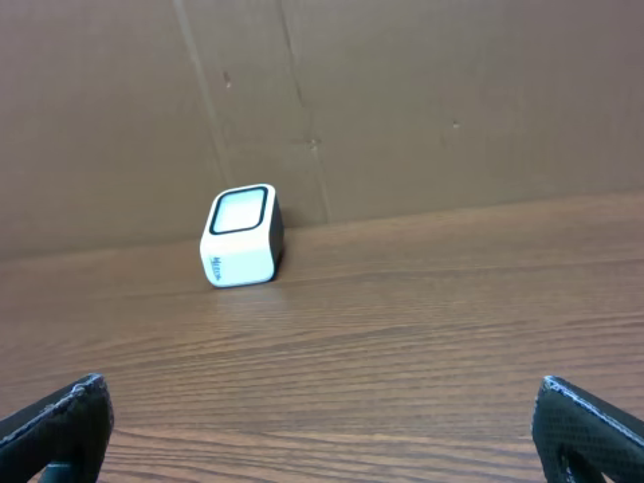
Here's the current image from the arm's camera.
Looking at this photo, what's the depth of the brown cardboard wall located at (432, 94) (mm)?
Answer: I'd say 553 mm.
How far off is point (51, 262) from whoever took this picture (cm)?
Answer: I'd say 77.7 cm.
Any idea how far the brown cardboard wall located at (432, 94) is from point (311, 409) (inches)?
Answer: Roughly 16.2 in.
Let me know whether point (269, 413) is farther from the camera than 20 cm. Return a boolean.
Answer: true
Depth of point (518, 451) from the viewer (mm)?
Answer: Point (518, 451) sits about 272 mm away.
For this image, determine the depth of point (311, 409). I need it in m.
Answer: I'd say 0.340 m.
